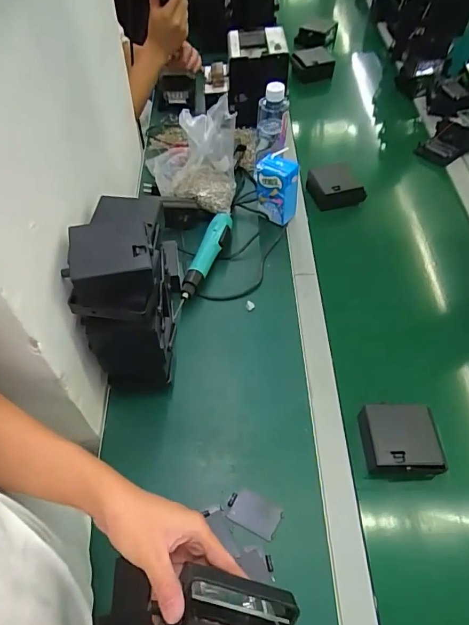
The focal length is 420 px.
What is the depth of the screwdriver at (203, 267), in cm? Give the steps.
Edges: (226, 213), (174, 321)
Physical size across the view ≈ 21.0 cm
Apparent size = √((226 − 174)² + (321 − 213)²) = 120 px
Distance = focal length × physical size ÷ apparent size = 420 × 21.0 ÷ 120 = 73.5 cm
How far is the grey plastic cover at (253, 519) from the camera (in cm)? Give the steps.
Edges: (228, 500), (278, 527)
Physical size across the view ≈ 7.1 cm
Apparent size = √((278 − 228)² + (527 − 500)²) = 57 px
Distance = focal length × physical size ÷ apparent size = 420 × 7.1 ÷ 57 = 52.3 cm
